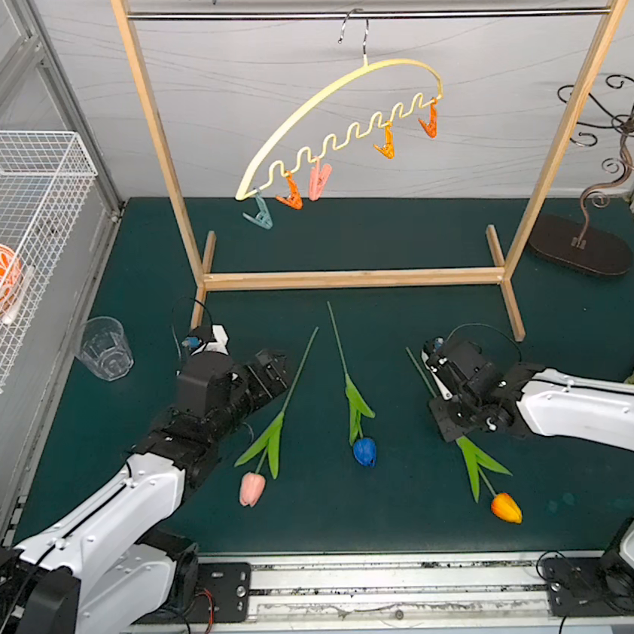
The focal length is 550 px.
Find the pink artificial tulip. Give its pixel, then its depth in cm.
(252, 486), 81.7 cm
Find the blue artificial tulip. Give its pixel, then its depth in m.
(365, 452), 0.853 m
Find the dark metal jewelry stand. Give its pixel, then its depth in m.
(562, 240), 1.145 m
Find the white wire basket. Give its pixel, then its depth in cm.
(32, 190), 81.0 cm
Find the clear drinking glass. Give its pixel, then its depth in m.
(104, 349), 0.982 m
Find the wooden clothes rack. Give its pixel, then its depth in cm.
(208, 278), 106.3 cm
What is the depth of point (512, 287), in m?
1.065
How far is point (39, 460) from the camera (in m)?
0.875
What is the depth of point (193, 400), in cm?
65.8
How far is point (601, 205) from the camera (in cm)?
104.8
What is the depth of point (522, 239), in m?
0.987
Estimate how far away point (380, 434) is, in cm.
88.9
